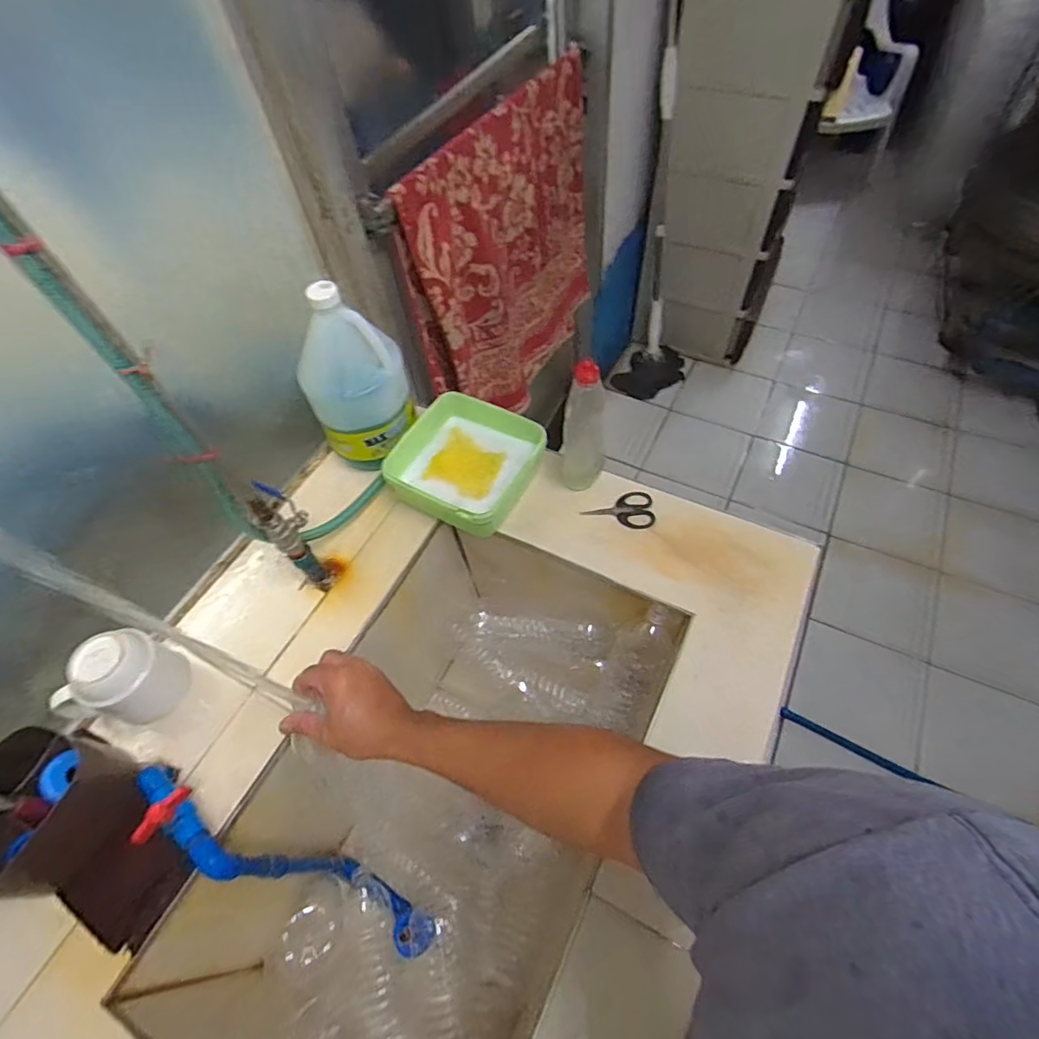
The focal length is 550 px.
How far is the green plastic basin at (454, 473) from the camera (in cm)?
84.3
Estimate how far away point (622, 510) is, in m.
0.824
